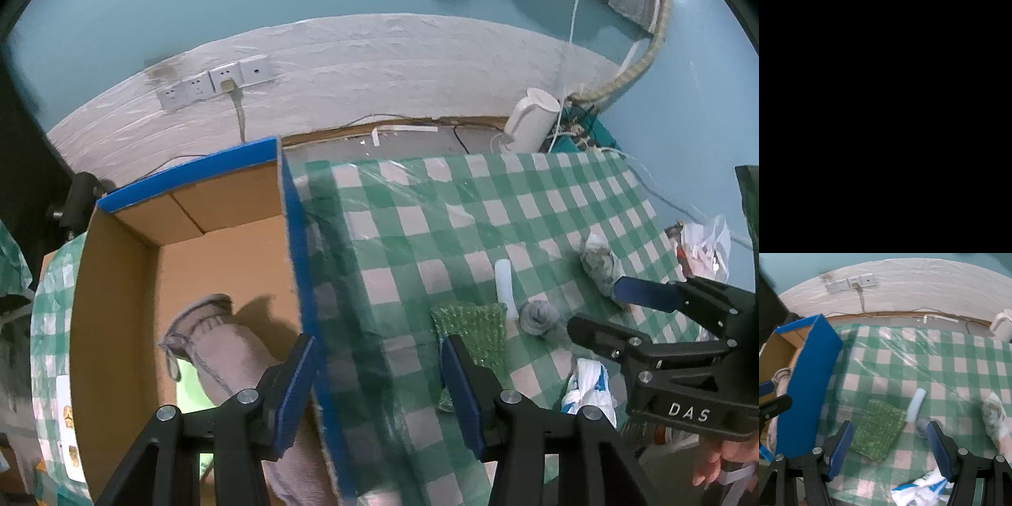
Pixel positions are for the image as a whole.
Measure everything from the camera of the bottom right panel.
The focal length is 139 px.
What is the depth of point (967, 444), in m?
0.22
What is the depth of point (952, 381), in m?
0.27
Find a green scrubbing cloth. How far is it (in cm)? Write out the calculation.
Position in the image: (879, 430)
Edges: (860, 421), (897, 439)
Size in the image = sqrt((897 - 860)**2 + (439 - 421)**2) = 41 px
Actual size ~ 7.7 cm
Depth = focal length * actual size / size in the image = 139 * 7.7 / 41 = 26.1 cm
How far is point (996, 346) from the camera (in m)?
0.26
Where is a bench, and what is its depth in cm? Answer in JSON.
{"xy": [963, 369], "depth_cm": 27.2}
